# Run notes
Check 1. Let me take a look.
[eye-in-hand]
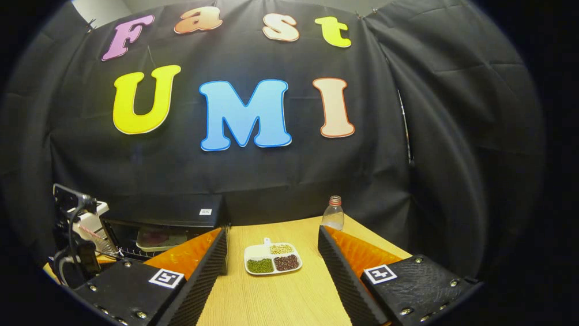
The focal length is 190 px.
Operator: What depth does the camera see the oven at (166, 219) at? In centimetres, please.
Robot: 33.9
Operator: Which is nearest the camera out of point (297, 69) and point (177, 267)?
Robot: point (177, 267)
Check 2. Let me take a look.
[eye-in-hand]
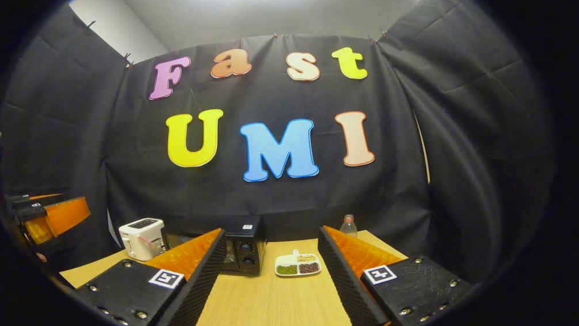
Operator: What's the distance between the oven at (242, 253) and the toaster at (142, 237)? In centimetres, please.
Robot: 37.8
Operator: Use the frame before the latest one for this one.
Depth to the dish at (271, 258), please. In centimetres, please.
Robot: 45.7
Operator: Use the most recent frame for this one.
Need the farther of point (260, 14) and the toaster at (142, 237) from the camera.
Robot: point (260, 14)
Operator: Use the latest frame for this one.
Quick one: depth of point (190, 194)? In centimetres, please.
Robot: 78.0
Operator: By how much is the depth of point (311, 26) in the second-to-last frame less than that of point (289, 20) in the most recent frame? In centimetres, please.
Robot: 114.1
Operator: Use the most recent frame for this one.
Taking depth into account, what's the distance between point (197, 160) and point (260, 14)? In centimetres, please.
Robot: 241.1
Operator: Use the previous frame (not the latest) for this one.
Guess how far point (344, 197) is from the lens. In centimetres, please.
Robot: 79.4
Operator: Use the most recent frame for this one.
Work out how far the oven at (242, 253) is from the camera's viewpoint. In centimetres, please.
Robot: 48.1
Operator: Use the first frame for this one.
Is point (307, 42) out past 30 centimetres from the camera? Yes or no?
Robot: yes
